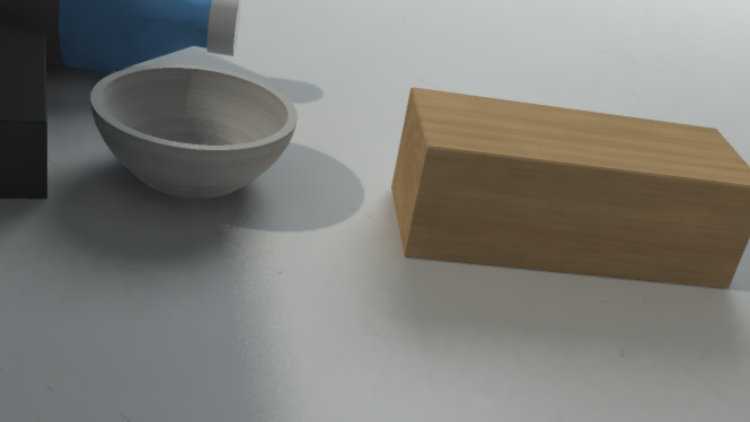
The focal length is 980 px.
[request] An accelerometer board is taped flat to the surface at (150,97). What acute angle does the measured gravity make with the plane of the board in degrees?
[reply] around 25°
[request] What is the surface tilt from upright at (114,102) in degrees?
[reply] around 19°
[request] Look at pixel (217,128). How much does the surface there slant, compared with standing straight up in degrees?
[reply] around 39°
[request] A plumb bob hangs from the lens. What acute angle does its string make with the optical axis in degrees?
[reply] around 61°
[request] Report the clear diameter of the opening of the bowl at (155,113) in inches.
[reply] around 3 in
